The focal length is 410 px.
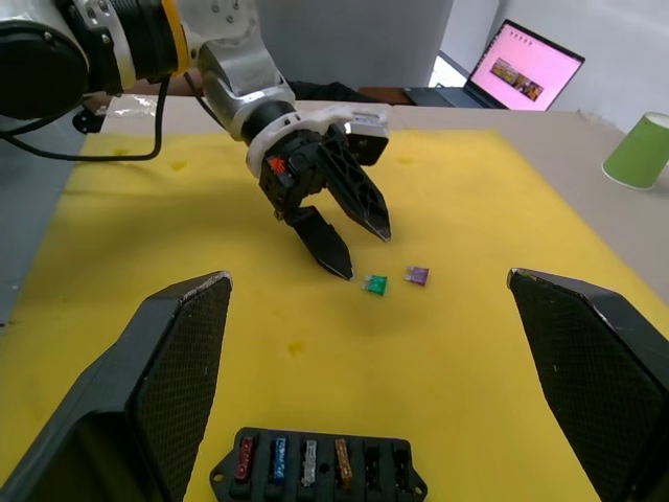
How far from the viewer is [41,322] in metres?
0.264

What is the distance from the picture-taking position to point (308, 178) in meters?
0.281

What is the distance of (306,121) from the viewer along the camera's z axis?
0.289 meters

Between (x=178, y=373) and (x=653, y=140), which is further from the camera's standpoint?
(x=653, y=140)

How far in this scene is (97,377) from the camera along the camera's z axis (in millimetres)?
60

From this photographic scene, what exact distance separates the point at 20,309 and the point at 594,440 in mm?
318

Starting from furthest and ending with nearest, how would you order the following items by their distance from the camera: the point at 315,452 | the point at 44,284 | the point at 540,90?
the point at 540,90, the point at 44,284, the point at 315,452

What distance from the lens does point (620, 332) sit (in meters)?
0.067

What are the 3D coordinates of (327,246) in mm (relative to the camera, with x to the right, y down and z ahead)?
(-3, -6, 322)

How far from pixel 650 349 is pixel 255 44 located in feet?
1.010

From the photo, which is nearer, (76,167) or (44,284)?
(44,284)

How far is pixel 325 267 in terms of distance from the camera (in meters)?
0.320

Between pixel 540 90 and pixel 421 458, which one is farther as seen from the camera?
pixel 540 90

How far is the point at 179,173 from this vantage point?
387 mm

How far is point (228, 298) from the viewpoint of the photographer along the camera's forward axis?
0.105 metres

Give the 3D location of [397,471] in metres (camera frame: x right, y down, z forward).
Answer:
(0.033, 0.108, 0.205)

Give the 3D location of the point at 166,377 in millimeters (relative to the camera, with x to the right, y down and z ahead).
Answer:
(-26, 20, 66)

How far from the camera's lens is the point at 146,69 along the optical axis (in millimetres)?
276

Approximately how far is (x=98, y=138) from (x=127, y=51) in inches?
7.18

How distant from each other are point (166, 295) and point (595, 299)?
3.11 inches

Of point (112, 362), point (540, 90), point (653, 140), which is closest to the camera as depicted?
point (112, 362)

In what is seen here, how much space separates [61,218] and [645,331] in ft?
1.237

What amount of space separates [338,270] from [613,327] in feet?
0.826
